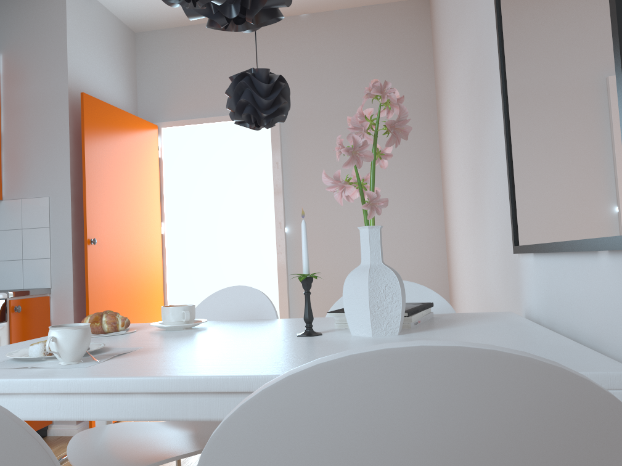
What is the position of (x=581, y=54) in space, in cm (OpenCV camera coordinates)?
(45, -30, 93)

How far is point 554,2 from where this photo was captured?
105 centimetres

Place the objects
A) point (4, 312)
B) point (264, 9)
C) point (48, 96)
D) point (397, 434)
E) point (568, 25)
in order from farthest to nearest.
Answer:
point (48, 96) > point (4, 312) > point (264, 9) > point (568, 25) > point (397, 434)

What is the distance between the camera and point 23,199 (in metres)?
3.28

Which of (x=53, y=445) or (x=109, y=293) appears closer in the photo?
(x=53, y=445)

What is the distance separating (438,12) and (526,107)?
7.35 ft

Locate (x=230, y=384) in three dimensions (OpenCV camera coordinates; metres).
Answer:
(-0.12, 0.23, 0.83)

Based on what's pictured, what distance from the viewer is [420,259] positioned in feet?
12.5

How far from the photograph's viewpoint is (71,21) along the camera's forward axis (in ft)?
11.0

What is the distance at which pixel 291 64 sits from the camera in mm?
4005

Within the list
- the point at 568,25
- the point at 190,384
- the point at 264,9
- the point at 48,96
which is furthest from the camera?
the point at 48,96

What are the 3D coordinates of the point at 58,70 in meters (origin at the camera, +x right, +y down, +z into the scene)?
(-1.54, -0.99, 3.28)

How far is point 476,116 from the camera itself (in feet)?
6.96

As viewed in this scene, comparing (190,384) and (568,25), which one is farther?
(568,25)

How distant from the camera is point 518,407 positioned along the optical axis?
45cm

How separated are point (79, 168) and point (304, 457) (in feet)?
10.7

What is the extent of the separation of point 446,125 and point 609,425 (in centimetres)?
299

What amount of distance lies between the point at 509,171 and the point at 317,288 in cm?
249

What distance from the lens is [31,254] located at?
3.25m

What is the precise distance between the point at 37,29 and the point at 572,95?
3.34m

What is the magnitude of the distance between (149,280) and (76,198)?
83 centimetres

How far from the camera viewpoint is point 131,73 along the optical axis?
4.11 m
